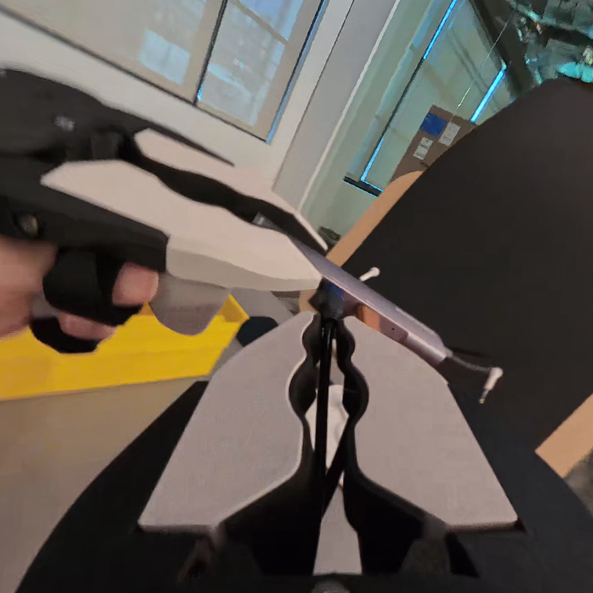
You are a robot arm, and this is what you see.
How far back from the lens is point column 270, row 283 in inches?
Answer: 5.6 inches.
In this picture, how far from the camera is point column 571, row 285 in inches?
Answer: 13.6 inches.
How far does the camera sit from point column 427, row 415 in inches?
Answer: 3.2 inches.
Point column 346, row 211 is how far from the camera in inches?
Answer: 181.8 inches.
Which object lies further away from the lens, point column 50, row 40 or point column 304, row 368?
Answer: Point column 50, row 40.
If I'm looking through this camera, how far away is point column 286, row 436 in inches?
Answer: 3.1 inches.
